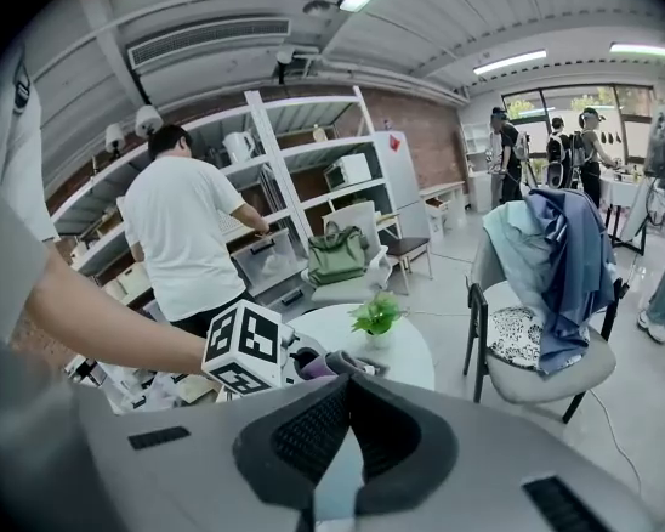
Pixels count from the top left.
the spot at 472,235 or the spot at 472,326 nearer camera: spot at 472,326
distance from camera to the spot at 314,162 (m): 1.88
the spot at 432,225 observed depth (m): 2.36
